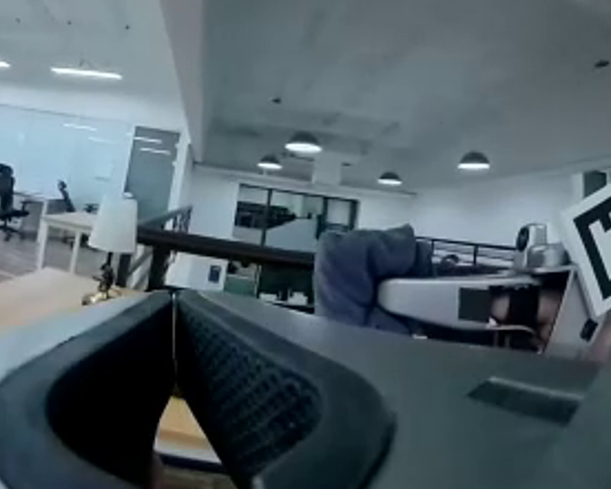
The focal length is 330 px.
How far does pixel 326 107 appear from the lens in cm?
597.2

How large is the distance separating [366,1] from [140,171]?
4.356 meters

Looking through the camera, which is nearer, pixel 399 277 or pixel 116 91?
pixel 399 277

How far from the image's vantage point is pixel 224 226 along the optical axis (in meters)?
6.625

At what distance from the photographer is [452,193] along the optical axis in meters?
6.862

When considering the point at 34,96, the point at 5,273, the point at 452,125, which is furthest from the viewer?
the point at 452,125

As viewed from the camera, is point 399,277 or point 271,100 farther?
point 271,100

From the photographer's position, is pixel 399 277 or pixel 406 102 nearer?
pixel 399 277

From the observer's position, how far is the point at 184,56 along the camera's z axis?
192.8 centimetres

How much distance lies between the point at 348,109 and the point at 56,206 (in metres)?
5.456

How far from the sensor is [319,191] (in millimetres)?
7173

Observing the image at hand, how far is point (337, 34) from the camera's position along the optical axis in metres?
3.676

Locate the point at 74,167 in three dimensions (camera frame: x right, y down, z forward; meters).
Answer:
(-3.834, -1.129, 4.655)

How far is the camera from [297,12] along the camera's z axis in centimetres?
322.2

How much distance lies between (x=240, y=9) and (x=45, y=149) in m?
4.152

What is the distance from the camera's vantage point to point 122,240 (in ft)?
3.082

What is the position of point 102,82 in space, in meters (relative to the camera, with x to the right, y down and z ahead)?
(-3.460, -2.756, 4.653)

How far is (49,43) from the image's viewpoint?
3.725 metres

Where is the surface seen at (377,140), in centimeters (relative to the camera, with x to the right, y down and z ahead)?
(153.8, -202.5, 698.4)

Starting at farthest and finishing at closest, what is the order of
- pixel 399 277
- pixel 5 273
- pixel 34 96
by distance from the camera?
pixel 34 96, pixel 5 273, pixel 399 277

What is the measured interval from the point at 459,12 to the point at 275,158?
4.108 m

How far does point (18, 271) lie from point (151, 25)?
12.208 feet

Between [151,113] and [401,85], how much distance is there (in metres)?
4.241
